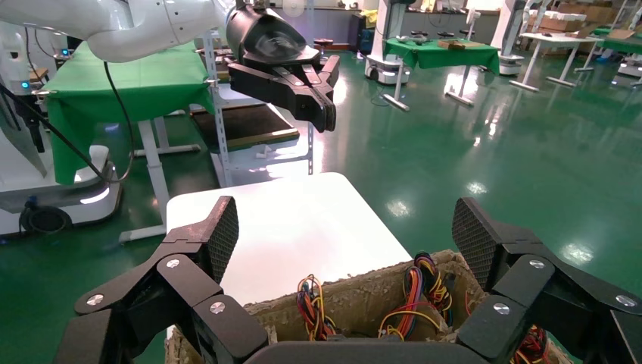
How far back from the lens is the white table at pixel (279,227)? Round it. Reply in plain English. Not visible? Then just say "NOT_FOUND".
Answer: Approximately 3 ft.
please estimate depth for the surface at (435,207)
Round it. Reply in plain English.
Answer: Close to 6 ft.
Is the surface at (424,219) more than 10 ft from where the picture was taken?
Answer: no
